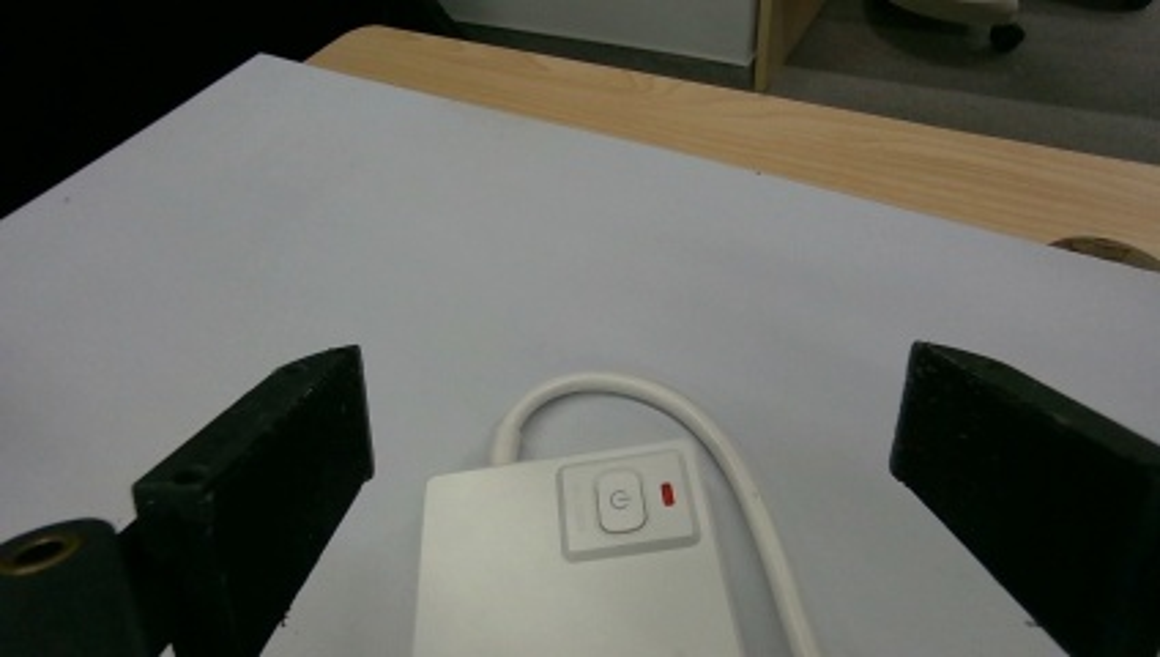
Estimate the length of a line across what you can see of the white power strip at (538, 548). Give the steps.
Physical size ≈ 8.3 cm
Endpoints: (422, 548), (715, 548)
Size in pixels = 715 − 422 = 293 px
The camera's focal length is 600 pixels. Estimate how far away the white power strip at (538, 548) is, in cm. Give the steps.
Distance from the camera = focal length × physical size ÷ size in pixels = 600 × 8.3 ÷ 293 = 17.0 cm
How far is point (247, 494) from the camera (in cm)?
6.4
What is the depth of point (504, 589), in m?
0.16
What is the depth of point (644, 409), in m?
0.22
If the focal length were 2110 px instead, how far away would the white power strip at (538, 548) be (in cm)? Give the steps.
Distance from the camera = focal length × physical size ÷ size in pixels = 2110 × 8.3 ÷ 293 = 59.8 cm
